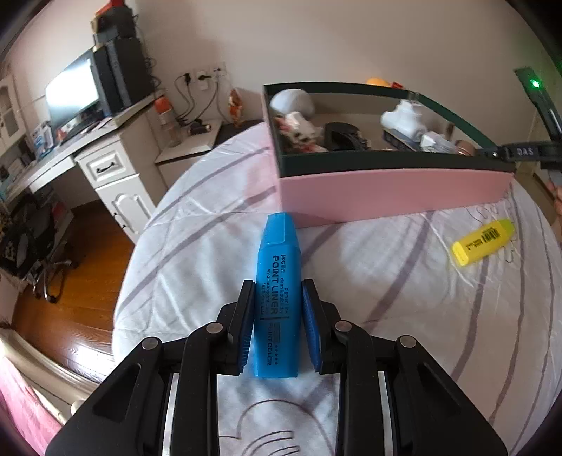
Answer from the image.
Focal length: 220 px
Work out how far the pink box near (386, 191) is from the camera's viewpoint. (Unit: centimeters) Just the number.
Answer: 13.9
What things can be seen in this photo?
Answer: In view are a black gripper, a blue highlighter-like object, a yellow object with writing on it, a pink box with a dark rim holding assorted items, a patterned cloth, a desk with a monitor, and an office chair.
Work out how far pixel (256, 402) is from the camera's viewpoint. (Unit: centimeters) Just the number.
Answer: 8.1
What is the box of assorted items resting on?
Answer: The box is on the white and grey patterned cloth.
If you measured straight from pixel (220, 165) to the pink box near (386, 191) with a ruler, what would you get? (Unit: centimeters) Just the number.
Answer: 16.8
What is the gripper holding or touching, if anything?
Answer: The black gripper is holding an upright blue highlighter-like object between its fingers.
